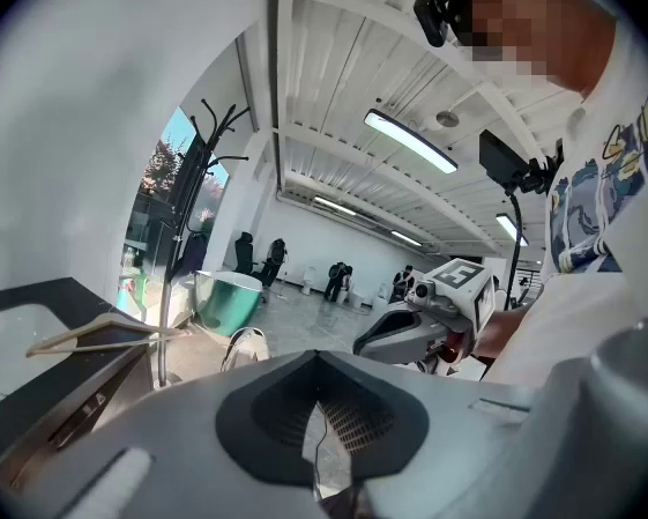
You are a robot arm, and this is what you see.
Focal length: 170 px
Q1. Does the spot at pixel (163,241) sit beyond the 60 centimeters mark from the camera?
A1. yes

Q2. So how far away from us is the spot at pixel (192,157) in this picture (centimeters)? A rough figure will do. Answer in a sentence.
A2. In camera coordinates, the spot at pixel (192,157) has a depth of 119 centimeters.

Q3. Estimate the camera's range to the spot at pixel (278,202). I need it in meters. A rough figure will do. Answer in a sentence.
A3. The spot at pixel (278,202) has a depth from the camera of 4.60 meters.

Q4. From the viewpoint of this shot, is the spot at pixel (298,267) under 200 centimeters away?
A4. no

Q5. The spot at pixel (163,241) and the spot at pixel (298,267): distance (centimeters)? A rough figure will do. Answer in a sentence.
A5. Taking depth into account, the spot at pixel (163,241) and the spot at pixel (298,267) are 370 centimeters apart.

